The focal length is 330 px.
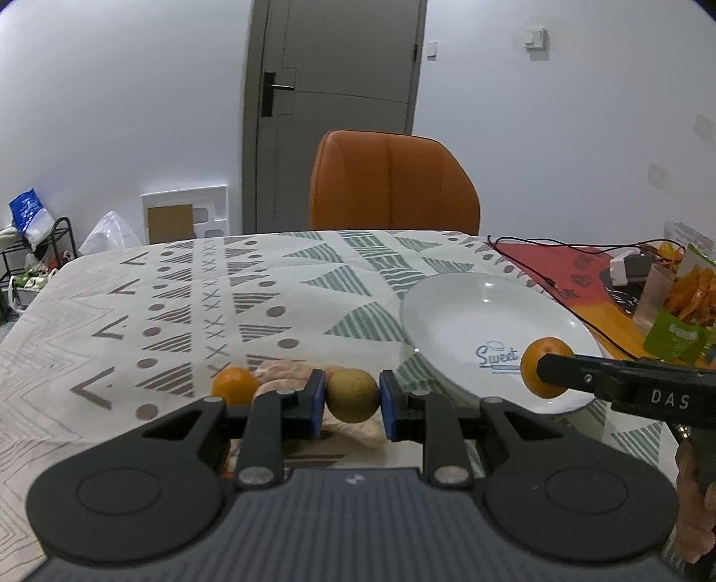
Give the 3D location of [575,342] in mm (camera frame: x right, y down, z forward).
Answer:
(229, 45, 289)

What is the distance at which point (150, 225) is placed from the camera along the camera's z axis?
141.9cm

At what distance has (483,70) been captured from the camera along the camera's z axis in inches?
41.40

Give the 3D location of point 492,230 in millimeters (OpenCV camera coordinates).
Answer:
(542, -270, 1216)

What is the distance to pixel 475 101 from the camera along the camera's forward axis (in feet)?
3.77

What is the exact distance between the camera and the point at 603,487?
0.04 meters

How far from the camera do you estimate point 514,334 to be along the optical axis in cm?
32.9

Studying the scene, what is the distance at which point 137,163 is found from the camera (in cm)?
129.4

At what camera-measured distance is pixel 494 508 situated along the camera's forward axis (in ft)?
0.15

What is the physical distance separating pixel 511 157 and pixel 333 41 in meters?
1.05

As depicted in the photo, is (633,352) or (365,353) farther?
(633,352)

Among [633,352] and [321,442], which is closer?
[321,442]

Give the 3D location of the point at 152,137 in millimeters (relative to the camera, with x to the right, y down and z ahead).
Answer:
(-985, -784, 1260)

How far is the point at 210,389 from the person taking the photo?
23.3 centimetres

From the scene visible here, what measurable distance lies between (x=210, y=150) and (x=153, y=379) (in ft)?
5.00

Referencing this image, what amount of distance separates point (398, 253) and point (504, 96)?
1003 mm

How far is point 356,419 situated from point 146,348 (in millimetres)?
224

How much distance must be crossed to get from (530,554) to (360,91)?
71.32 inches

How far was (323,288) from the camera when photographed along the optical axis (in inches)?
14.52

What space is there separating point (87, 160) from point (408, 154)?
1568mm

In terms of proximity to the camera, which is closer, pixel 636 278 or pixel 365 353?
pixel 365 353

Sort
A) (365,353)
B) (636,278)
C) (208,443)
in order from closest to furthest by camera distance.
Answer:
(208,443)
(365,353)
(636,278)

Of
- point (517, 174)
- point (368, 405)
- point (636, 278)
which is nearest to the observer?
point (368, 405)
